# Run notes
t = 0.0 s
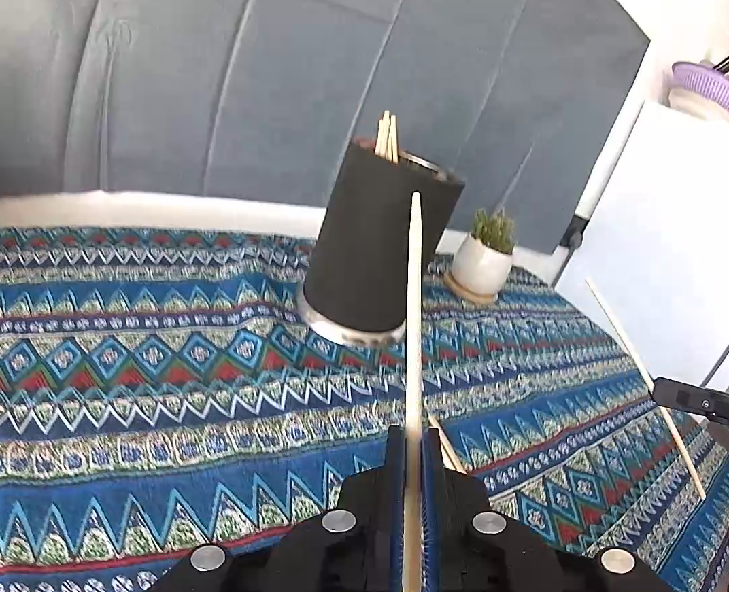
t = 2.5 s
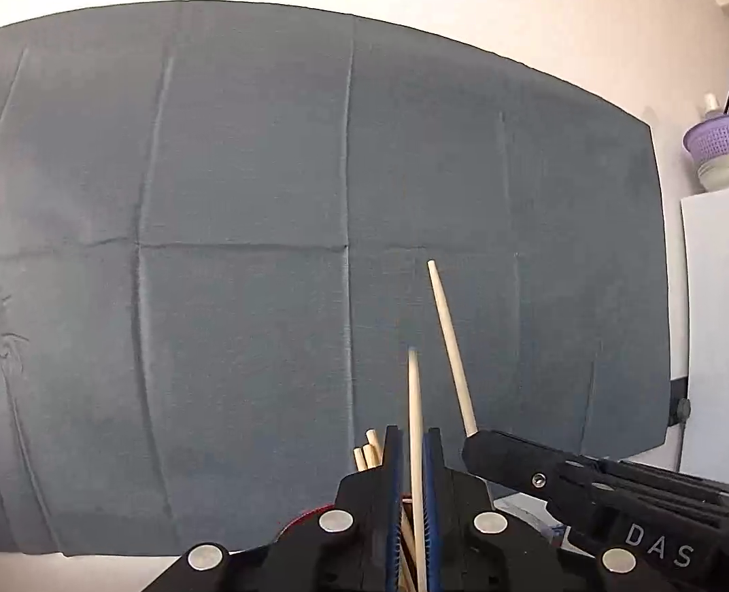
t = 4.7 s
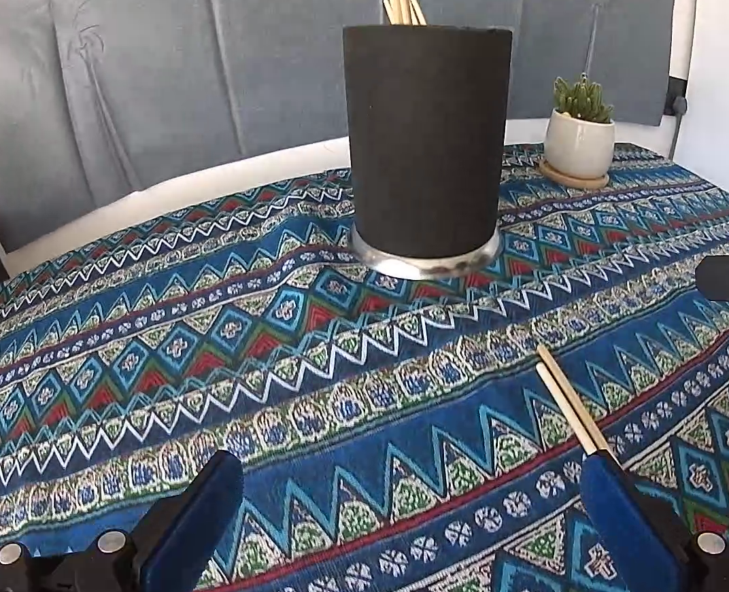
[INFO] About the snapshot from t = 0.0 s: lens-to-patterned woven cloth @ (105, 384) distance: 241 millimetres
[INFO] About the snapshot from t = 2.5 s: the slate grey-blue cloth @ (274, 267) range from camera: 391 millimetres
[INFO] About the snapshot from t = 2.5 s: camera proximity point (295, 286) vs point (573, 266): Point (295, 286)
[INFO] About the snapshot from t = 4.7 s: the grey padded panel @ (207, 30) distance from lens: 394 millimetres
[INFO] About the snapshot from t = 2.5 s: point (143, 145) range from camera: 355 millimetres
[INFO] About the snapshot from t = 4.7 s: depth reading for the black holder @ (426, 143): 238 millimetres
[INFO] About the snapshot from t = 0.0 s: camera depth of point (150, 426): 227 millimetres
